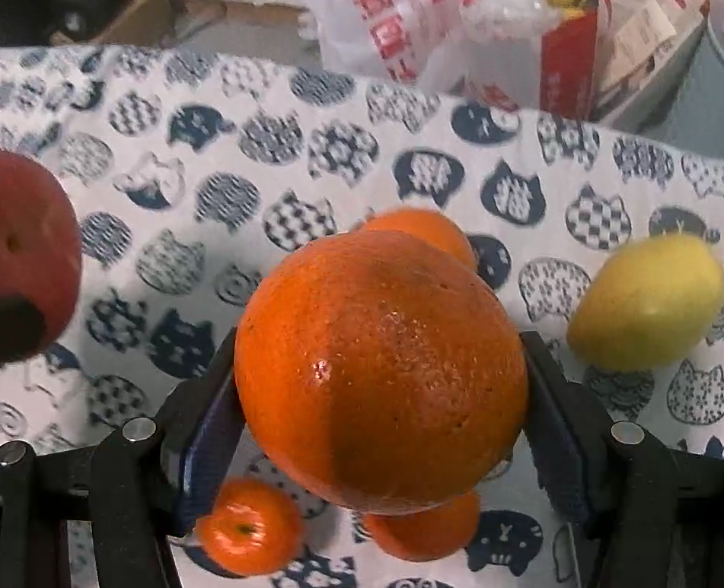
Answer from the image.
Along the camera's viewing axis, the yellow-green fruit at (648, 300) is 17.4 centimetres out.
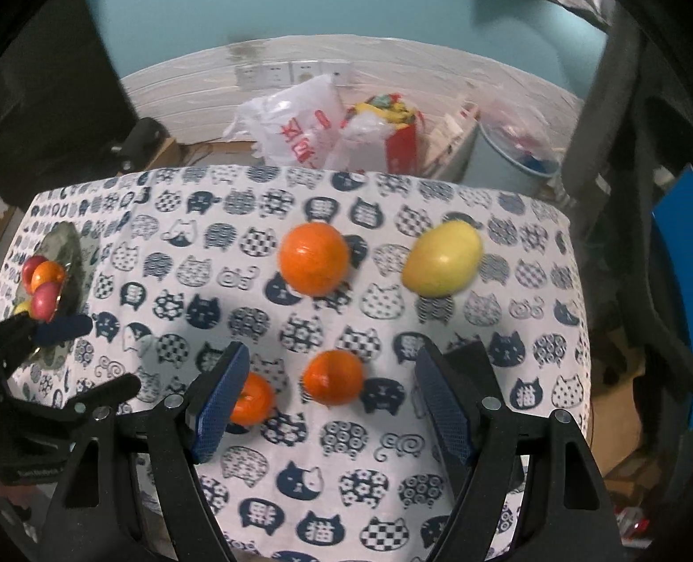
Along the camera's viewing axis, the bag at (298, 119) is 59.4 centimetres out.
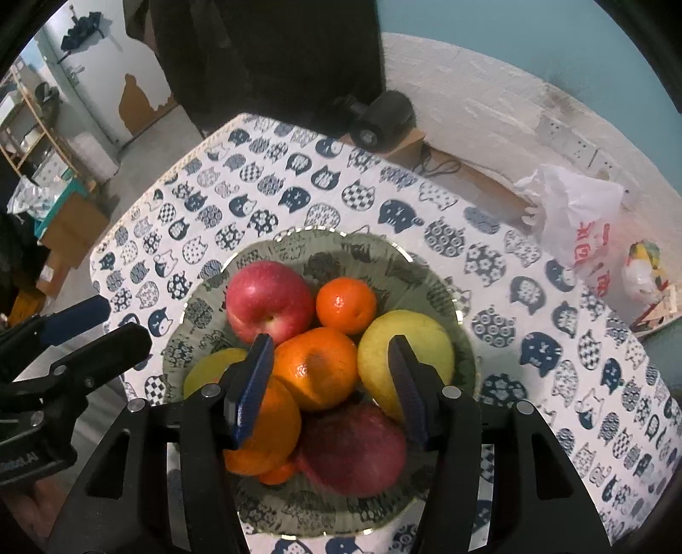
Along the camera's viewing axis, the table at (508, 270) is 20.5 centimetres out.
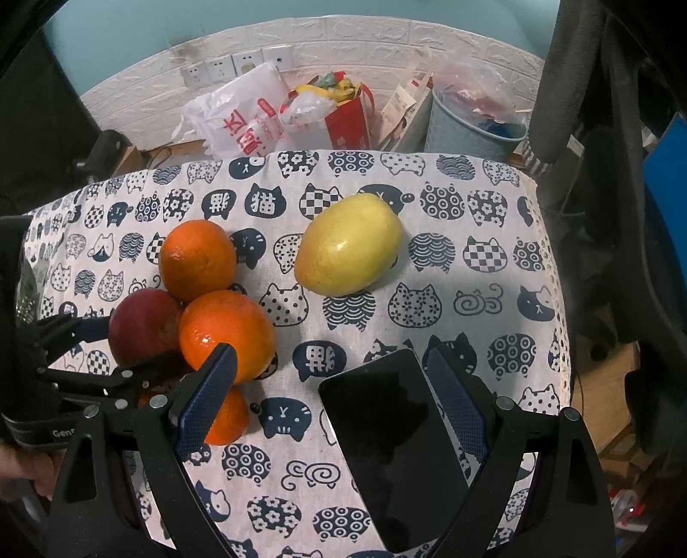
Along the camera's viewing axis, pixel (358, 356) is 19.0 centimetres out.
